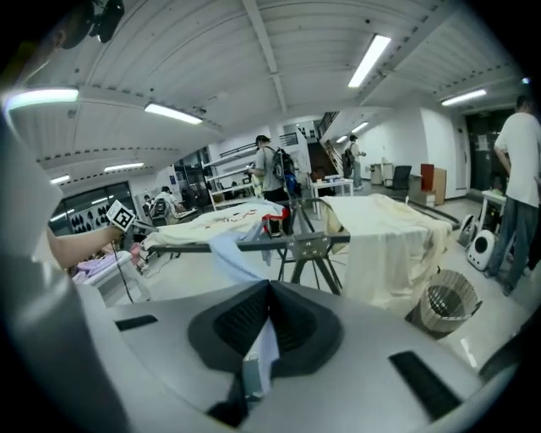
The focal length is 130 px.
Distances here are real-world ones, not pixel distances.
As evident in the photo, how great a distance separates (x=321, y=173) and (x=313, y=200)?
2.32 m

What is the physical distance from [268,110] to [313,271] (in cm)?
380.8

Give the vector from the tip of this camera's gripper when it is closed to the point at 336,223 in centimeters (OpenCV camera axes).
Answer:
(36.0, -2.3, 56.6)

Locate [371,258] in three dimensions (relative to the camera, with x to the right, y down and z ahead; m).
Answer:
(0.249, 0.101, 0.268)

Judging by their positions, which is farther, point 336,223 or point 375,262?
point 336,223

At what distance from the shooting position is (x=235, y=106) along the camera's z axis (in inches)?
91.48

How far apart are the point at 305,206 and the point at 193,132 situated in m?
3.92

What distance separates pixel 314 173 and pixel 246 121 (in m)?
2.45

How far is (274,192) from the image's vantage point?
1.86 m

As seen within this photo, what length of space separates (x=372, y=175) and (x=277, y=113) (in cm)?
386.2

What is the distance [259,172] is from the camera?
5.841ft

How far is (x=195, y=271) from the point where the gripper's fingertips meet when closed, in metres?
2.27

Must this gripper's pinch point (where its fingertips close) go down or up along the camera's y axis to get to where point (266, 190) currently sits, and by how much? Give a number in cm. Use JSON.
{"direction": "up", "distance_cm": 46.8}

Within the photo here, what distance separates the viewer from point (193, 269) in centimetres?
186.8

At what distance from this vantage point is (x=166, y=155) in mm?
3380

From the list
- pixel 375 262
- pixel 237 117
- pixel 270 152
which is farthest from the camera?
pixel 237 117

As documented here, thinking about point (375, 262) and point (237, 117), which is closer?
point (375, 262)

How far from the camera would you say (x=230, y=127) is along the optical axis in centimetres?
316.8

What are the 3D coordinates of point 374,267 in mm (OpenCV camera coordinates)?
(268, 130, 271)

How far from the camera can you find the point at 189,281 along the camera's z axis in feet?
5.26

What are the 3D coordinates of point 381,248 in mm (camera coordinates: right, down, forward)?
(271, 75, 257)

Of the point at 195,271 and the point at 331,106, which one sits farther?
the point at 331,106

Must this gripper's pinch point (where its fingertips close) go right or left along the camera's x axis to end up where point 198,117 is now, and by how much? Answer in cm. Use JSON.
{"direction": "left", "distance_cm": 142.5}

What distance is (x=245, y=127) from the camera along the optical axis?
311.9 cm

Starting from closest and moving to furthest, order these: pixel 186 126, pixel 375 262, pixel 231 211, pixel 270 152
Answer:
pixel 375 262 < pixel 231 211 < pixel 270 152 < pixel 186 126

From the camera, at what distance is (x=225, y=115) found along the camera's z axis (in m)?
2.58

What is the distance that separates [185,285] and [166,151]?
4382 mm
